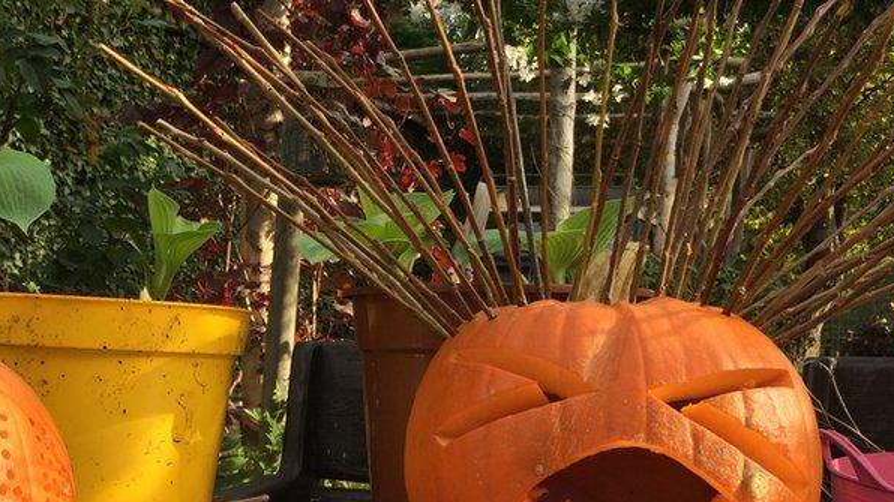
Measured in 3D, the distance from the yellow plastic flower pot at (113, 390) to the carved pumpkin with open mouth at (615, 442) is 39.6 centimeters.
The carved pumpkin with open mouth at (615, 442) lies at roughly 88.0 centimeters from the camera.
